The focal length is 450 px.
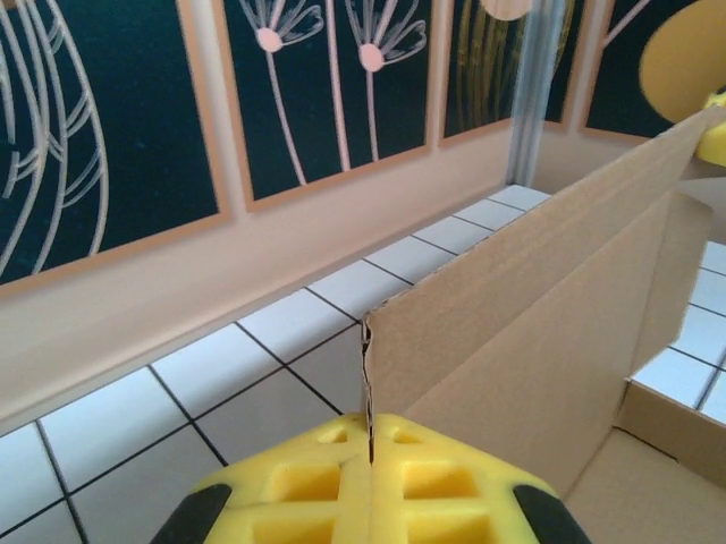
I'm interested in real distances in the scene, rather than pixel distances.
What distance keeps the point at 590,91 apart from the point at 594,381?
2.157 ft

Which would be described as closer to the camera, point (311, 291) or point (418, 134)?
point (311, 291)

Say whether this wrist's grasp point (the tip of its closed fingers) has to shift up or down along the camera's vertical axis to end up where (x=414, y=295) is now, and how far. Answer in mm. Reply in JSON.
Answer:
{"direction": "up", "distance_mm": 29}

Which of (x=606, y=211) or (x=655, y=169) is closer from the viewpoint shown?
(x=606, y=211)

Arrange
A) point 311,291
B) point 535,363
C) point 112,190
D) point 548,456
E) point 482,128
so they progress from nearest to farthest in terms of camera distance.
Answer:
point 535,363
point 548,456
point 112,190
point 311,291
point 482,128

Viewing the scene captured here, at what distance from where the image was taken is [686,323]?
0.489 meters

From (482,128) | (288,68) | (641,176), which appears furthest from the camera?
(482,128)

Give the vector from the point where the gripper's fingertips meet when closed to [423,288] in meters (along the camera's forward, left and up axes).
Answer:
(0.011, -0.013, 0.031)

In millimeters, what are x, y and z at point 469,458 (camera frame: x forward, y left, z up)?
(72, -17, -30)

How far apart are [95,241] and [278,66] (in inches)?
10.09

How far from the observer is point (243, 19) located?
431 millimetres

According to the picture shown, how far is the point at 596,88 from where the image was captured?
0.751 meters

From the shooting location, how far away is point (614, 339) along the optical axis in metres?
0.281

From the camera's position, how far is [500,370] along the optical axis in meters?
0.162

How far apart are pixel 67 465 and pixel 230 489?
1.260 feet

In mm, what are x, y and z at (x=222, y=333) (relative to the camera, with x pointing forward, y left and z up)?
(490, 151, -65)

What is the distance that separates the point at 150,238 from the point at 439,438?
438mm

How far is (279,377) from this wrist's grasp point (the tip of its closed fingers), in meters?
0.356

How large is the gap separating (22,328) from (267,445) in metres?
0.247

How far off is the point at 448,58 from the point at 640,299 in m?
0.492

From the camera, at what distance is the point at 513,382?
6.99 inches

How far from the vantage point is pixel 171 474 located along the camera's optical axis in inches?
13.67

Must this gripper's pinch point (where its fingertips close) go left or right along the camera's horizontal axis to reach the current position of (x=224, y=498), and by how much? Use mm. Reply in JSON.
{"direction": "left", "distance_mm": 20}

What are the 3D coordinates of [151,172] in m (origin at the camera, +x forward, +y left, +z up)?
(0.426, 0.200, 0.097)

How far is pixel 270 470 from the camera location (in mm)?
68

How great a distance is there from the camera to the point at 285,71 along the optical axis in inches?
19.03
